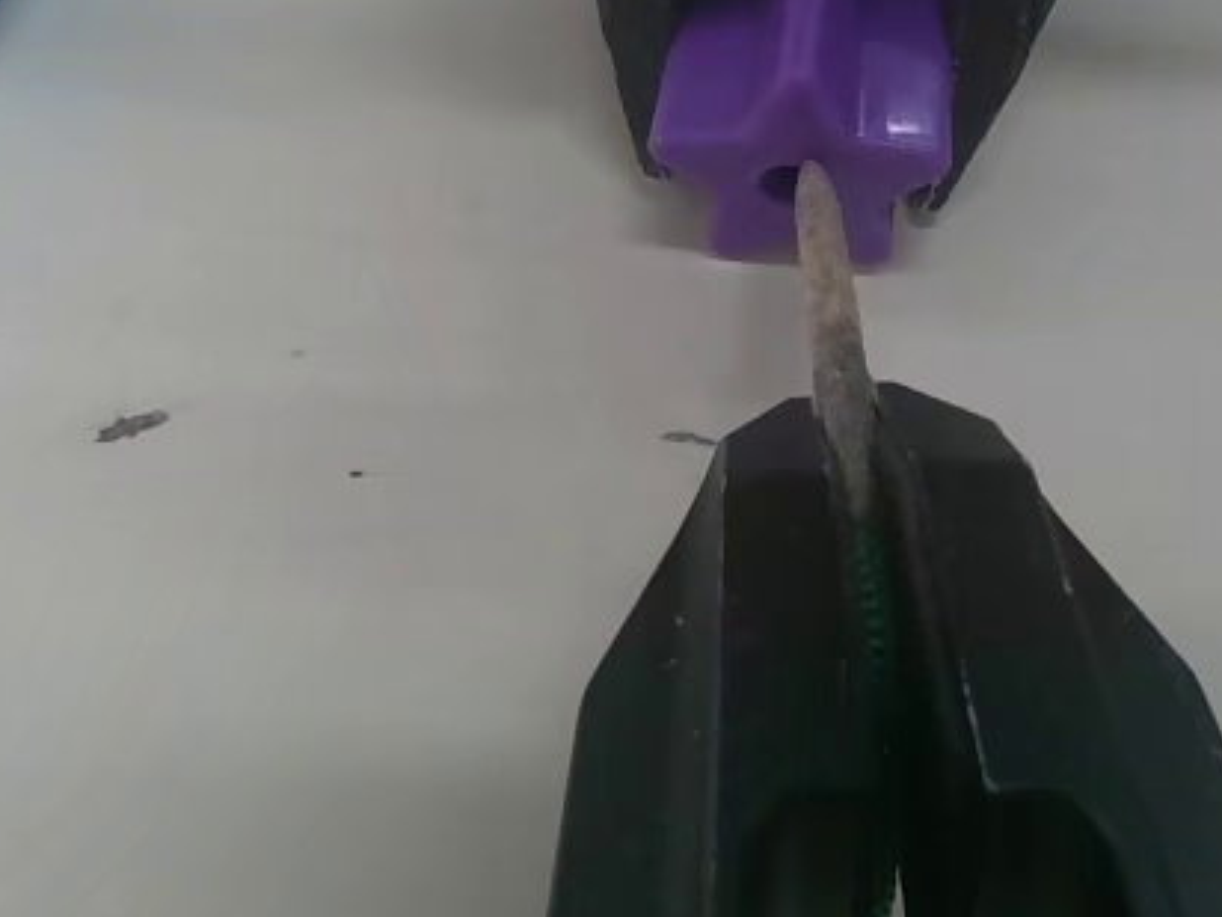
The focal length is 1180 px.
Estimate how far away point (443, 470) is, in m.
0.122
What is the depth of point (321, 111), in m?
0.147
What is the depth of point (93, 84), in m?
0.149
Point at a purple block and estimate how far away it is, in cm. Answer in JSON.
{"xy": [811, 51], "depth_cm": 11.8}
